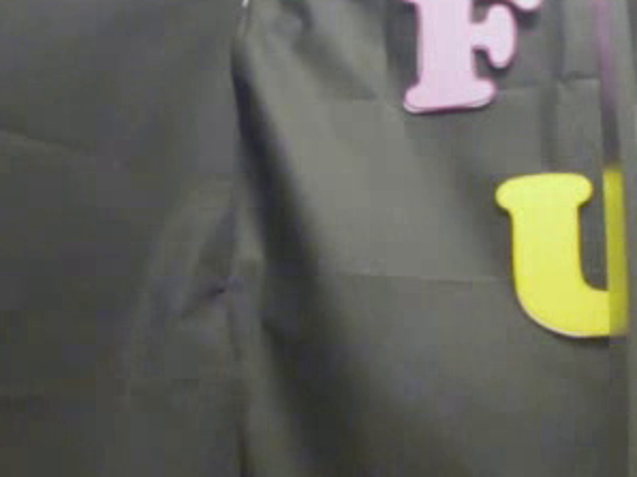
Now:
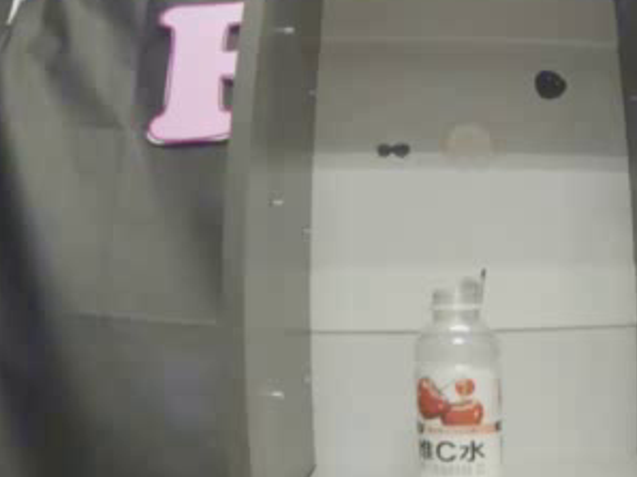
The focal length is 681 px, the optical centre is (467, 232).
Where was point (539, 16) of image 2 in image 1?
out of view
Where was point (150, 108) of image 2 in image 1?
[404, 79]
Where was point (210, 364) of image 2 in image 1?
[489, 317]
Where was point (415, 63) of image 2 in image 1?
out of view
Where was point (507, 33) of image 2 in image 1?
out of view
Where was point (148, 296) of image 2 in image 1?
[424, 254]
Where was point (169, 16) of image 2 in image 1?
out of view
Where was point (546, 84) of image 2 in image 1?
out of view
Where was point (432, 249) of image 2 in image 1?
out of view
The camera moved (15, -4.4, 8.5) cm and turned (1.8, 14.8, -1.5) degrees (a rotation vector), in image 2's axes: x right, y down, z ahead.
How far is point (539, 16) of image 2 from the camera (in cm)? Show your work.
In image 1: out of view, so can't triangulate
Estimated depth ≈ 80.4 cm
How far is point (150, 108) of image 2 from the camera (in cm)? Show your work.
In image 1: (404, 79)
Lens distortion: too large to triangulate
Estimated depth ≈ 119.5 cm
